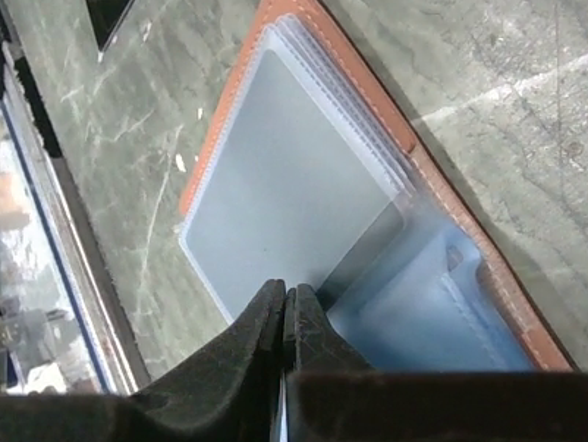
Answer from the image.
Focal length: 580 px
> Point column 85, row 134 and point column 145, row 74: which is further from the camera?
point column 85, row 134
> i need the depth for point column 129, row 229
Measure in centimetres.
29.1 cm
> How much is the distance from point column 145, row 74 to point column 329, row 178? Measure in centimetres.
13.2 cm
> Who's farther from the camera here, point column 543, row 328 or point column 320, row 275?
point column 320, row 275
